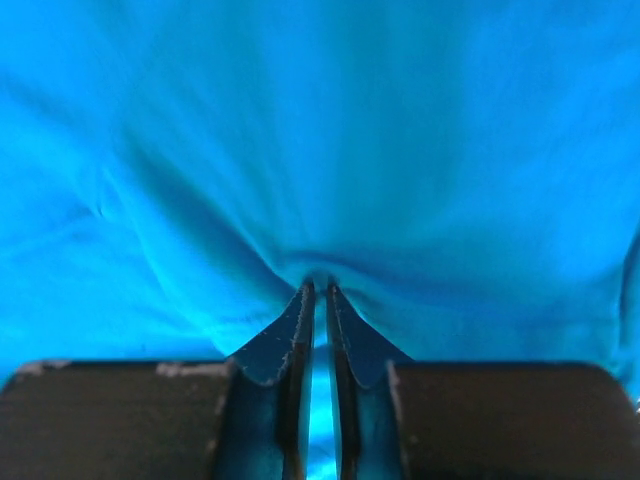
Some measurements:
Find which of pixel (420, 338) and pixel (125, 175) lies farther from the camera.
It's pixel (420, 338).
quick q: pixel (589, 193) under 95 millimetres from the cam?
No
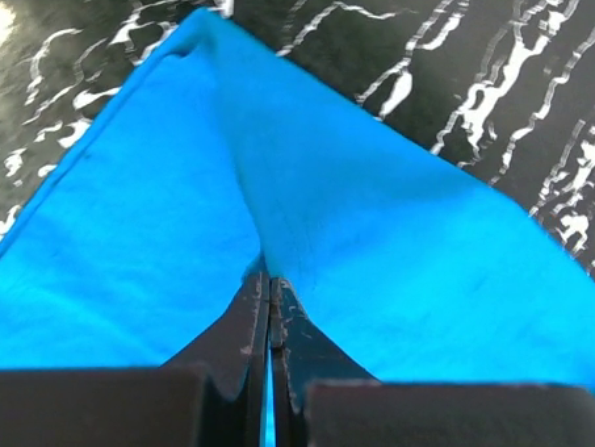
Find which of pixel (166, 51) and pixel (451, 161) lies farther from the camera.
It's pixel (451, 161).
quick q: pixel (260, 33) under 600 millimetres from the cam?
Yes
